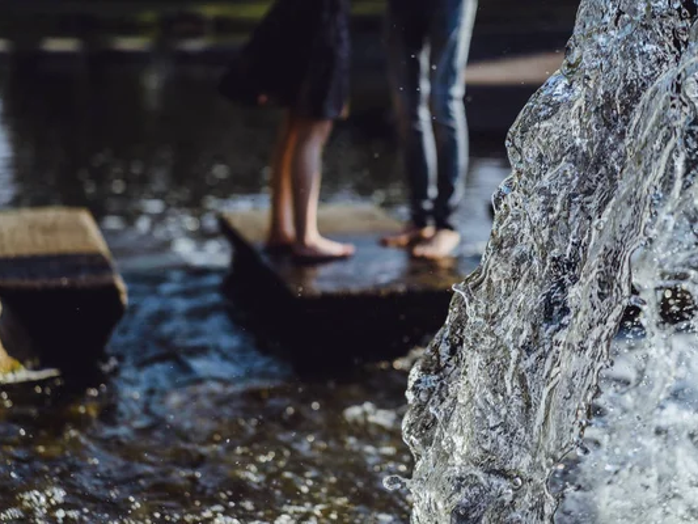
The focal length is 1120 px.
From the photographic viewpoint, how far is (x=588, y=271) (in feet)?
8.75

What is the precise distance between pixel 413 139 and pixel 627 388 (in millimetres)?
1503

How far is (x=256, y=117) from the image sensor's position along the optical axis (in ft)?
34.8

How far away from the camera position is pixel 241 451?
3.08 meters

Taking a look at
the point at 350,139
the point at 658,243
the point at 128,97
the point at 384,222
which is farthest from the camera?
the point at 128,97

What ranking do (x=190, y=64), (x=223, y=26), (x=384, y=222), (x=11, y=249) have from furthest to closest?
(x=223, y=26)
(x=190, y=64)
(x=384, y=222)
(x=11, y=249)

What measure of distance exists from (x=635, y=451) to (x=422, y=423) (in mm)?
561

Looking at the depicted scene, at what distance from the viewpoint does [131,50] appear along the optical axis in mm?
16531

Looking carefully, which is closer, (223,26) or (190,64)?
(190,64)

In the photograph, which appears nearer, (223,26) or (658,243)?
(658,243)

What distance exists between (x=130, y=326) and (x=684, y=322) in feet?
6.39

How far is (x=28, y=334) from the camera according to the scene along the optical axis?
3.55m

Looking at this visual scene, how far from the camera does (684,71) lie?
2.43 meters

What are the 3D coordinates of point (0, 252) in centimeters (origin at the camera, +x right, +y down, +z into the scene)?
(-117, -3, 375)

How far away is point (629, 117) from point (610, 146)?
0.08 m

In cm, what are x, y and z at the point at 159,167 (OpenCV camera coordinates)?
(-130, -65, 762)

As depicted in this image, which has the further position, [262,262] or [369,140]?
[369,140]

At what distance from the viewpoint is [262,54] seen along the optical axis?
4130mm

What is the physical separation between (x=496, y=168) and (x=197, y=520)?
5.53 meters

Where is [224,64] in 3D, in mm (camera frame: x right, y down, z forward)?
(-1771, -2805, 15858)

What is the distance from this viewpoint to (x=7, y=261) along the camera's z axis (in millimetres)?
3659

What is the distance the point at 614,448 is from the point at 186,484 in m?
1.11

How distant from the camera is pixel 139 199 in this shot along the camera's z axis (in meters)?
6.44
